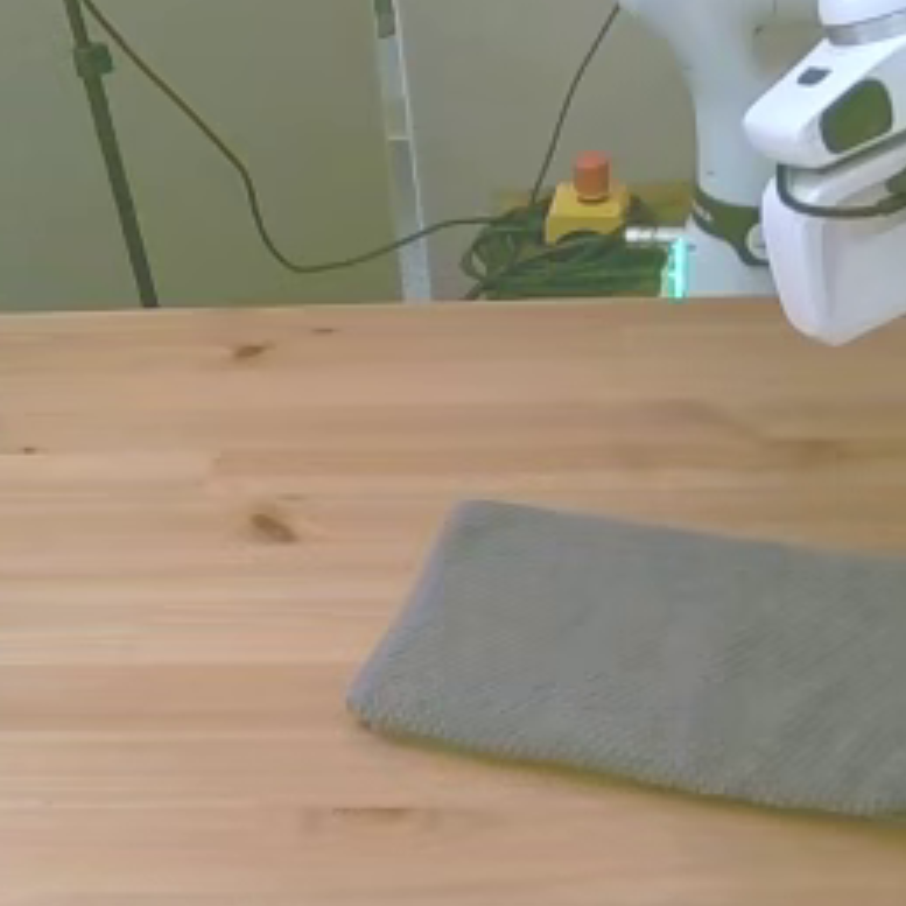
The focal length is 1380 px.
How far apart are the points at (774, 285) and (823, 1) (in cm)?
12.1
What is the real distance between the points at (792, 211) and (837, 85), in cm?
5.3
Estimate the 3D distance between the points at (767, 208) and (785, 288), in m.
0.035
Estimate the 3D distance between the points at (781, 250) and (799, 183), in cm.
2.9
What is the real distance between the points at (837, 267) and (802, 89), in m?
0.076
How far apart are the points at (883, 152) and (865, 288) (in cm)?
5.9
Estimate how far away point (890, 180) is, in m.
0.577
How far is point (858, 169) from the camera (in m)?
0.564
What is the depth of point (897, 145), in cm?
56.4
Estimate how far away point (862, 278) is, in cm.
58.8
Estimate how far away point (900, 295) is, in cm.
59.4
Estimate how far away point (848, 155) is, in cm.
55.5
